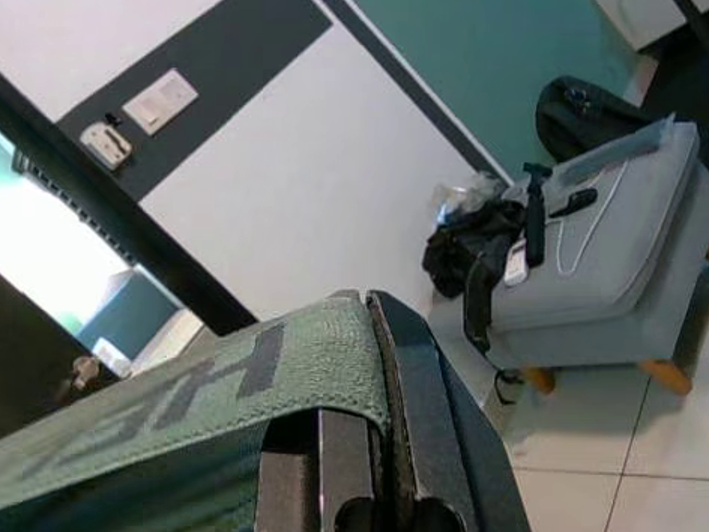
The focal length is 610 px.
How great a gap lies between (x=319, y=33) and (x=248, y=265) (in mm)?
634

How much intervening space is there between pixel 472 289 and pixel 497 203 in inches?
8.53

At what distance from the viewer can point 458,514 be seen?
0.070 metres

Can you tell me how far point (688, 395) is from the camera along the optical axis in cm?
116.0

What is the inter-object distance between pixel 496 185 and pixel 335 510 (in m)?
1.353

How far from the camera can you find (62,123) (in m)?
1.064

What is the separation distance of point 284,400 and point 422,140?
5.026 ft

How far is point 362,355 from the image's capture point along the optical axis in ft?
0.293

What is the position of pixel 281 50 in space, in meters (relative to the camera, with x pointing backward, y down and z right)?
(-1.388, -0.506, -0.171)

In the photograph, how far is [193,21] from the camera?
4.168ft

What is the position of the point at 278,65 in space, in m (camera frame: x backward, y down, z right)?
(-1.372, -0.464, -0.176)

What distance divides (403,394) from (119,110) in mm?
1191

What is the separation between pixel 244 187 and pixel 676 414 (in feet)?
3.005

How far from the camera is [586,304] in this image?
1.058 metres

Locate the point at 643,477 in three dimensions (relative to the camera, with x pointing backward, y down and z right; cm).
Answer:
(-110.3, 35.8, 49.2)

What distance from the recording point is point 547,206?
131.9 centimetres

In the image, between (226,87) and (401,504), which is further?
(226,87)

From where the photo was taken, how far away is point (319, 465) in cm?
7.3

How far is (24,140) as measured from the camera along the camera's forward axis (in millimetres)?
1052

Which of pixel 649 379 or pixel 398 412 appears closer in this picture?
pixel 398 412
